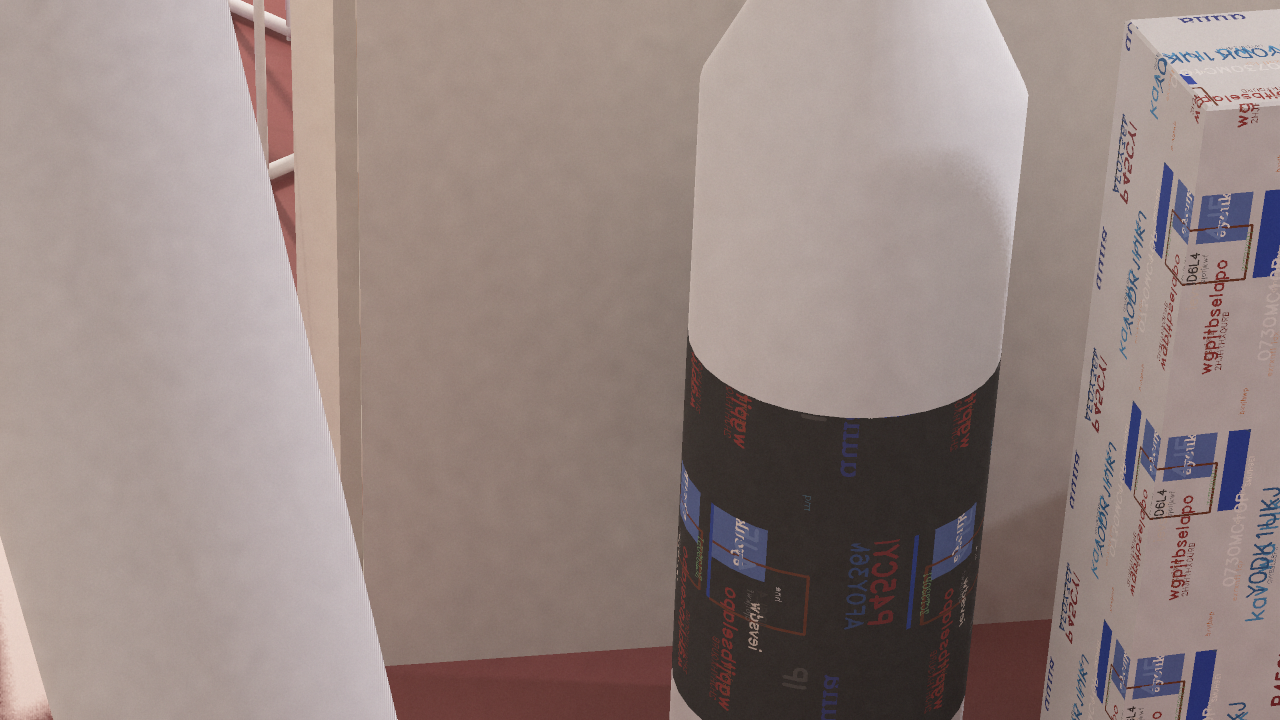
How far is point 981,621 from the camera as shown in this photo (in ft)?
3.372

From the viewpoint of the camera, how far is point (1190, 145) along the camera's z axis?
0.740 metres

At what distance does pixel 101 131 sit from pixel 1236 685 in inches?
15.95

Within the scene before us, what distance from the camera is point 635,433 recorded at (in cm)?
96.8

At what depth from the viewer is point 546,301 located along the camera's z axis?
939mm

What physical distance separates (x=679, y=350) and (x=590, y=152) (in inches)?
2.95

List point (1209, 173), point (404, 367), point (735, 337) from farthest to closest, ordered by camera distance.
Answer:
point (404, 367), point (735, 337), point (1209, 173)

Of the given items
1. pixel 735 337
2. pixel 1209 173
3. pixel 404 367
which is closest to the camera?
pixel 1209 173

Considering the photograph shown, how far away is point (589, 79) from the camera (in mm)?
904

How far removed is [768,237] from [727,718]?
15.9 centimetres

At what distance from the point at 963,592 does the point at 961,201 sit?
0.437 feet

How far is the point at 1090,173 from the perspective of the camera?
94.9cm

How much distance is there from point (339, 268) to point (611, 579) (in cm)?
14.3

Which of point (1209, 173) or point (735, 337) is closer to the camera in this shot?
point (1209, 173)

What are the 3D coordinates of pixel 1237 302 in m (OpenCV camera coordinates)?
(0.145, -0.014, 0.759)

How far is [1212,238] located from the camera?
2.454 ft

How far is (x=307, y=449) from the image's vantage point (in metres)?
0.572

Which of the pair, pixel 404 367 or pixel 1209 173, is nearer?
pixel 1209 173

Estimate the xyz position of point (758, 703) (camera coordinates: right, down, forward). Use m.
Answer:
(0.034, 0.098, 0.893)

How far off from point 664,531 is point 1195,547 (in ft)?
0.773

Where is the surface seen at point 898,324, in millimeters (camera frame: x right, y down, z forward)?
(68, -9, 826)

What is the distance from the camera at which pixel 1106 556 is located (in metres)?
0.818

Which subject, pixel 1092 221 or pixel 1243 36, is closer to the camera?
pixel 1243 36
